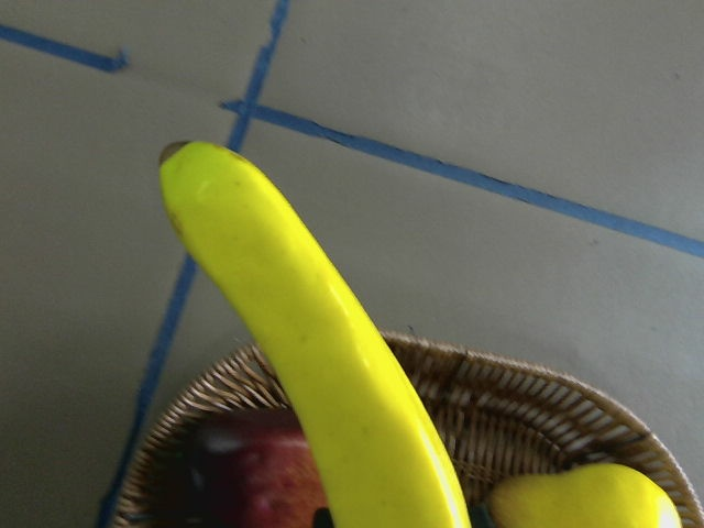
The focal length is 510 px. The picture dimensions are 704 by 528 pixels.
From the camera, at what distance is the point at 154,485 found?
26.7 centimetres

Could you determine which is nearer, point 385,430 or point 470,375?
point 385,430

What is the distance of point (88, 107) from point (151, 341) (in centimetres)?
16.1

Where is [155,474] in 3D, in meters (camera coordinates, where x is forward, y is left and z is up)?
(0.267, 0.104, -0.112)

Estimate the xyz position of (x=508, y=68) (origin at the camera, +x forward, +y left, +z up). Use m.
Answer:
(0.348, -0.106, 0.132)

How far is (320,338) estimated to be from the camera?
134 mm

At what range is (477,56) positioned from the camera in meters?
0.348

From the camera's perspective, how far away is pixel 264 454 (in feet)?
0.822

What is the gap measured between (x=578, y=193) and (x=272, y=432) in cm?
24.5

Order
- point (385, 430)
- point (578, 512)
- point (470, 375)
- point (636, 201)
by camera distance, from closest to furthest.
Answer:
point (385, 430), point (578, 512), point (470, 375), point (636, 201)

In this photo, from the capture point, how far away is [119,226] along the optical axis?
12.84 inches

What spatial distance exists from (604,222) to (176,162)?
28.2cm

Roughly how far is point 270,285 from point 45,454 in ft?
0.842

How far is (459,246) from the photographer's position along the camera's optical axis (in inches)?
12.99

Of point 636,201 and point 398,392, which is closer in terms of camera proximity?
point 398,392

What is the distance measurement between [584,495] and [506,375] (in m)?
0.068

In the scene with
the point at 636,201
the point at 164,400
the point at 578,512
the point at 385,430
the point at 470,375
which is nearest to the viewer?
the point at 385,430

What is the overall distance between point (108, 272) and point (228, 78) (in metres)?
0.149

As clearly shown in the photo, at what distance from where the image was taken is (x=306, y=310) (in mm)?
137

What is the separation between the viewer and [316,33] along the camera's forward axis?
34.8 cm

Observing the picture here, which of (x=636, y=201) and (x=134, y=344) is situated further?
(x=636, y=201)

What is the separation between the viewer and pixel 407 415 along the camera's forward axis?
12.7 cm

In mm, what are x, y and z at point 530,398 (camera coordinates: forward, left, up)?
(288, -101, -77)
